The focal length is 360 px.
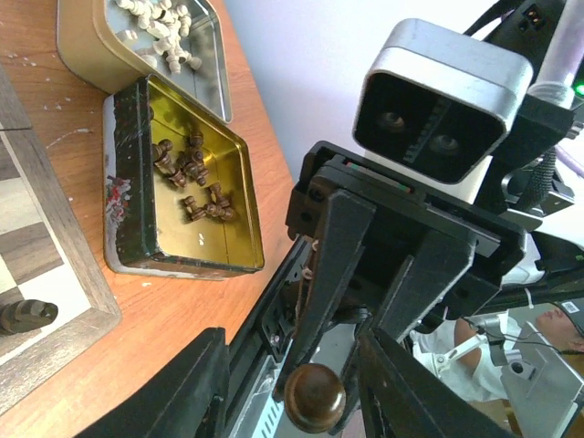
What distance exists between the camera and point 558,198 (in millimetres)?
236

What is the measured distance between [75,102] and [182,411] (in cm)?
31.9

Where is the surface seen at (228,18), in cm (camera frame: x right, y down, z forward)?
(-11.5, -38.4, 67.6)

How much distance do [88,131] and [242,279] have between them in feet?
0.823

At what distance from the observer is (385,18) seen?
2.198 ft

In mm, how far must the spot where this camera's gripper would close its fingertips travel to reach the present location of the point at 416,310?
53

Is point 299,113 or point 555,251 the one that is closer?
point 555,251

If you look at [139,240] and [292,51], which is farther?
[292,51]

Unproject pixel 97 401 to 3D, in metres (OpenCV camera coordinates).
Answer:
(-0.134, 0.127, 0.246)

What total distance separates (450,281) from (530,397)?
89.8 cm

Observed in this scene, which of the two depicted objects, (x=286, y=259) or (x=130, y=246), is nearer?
(x=130, y=246)

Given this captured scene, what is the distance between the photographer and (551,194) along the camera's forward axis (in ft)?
0.764

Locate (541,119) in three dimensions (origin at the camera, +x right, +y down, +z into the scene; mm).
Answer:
(73, -29, 102)

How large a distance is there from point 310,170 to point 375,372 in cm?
10.7

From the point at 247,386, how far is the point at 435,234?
346 mm

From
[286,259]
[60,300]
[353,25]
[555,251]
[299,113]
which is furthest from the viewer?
[299,113]

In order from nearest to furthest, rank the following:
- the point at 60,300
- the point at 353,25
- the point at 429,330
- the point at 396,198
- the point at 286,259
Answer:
the point at 396,198, the point at 429,330, the point at 60,300, the point at 286,259, the point at 353,25

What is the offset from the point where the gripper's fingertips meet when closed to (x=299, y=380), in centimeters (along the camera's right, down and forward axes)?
(0.2, 1.0, 0.5)

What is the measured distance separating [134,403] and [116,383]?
0.247 m

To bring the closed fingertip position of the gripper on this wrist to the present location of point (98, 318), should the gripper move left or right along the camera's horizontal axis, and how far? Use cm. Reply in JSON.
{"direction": "left", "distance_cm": 13.0}

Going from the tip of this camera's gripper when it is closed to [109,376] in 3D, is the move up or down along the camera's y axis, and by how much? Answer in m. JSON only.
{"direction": "down", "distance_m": 0.080}

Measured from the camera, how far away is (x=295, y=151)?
798mm

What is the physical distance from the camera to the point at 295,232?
0.673 ft

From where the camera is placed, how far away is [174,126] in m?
0.403

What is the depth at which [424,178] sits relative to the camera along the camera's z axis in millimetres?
163

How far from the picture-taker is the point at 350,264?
13.4cm

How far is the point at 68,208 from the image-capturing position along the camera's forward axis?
240mm
